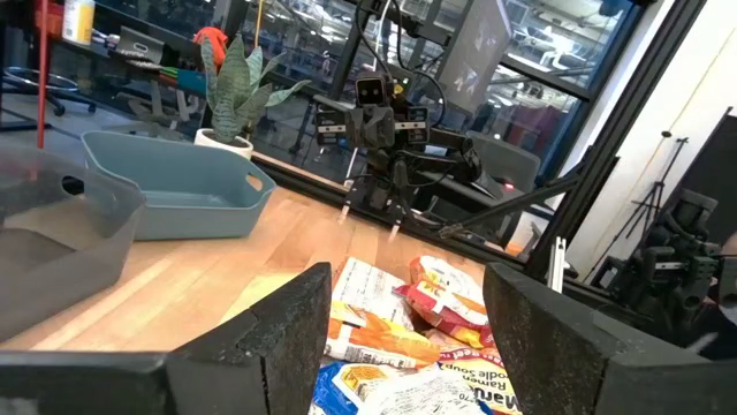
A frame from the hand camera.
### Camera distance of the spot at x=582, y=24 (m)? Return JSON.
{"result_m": 3.260}

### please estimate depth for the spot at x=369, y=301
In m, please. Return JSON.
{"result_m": 0.425}

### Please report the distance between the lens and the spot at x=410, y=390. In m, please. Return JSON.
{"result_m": 0.250}

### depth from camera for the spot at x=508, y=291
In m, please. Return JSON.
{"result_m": 0.089}

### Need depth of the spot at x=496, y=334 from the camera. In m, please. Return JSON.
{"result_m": 0.097}

